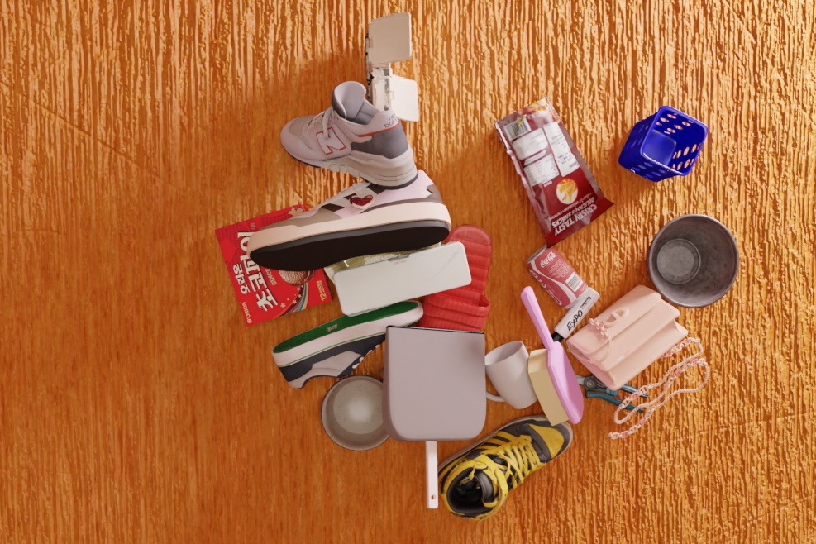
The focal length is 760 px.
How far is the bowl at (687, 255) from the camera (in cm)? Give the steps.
Endpoints: (693, 214), (693, 308)
Physical size ≈ 14.8 cm
Size in pixels = 308 − 214 = 94 px
Depth = focal length × physical size ÷ size in pixels = 760 × 14.8 ÷ 94 = 119.7 cm
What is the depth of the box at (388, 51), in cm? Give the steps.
Endpoints: (393, 13), (401, 120)
Physical size ≈ 15.3 cm
Size in pixels = √((401 − 393)² + (120 − 13)²) = 107 px
Depth = focal length × physical size ÷ size in pixels = 760 × 15.3 ÷ 107 = 108.7 cm
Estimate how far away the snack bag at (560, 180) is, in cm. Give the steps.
Endpoints: (514, 112), (583, 227)
Physical size ≈ 20.6 cm
Size in pixels = √((583 − 514)² + (227 − 112)²) = 134 px
Depth = focal length × physical size ÷ size in pixels = 760 × 20.6 ÷ 134 = 116.8 cm
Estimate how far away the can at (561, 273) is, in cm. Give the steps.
Endpoints: (535, 252), (577, 298)
Physical size ≈ 9.8 cm
Size in pixels = √((577 − 535)² + (298 − 252)²) = 62 px
Depth = focal length × physical size ÷ size in pixels = 760 × 9.8 ÷ 62 = 120.1 cm
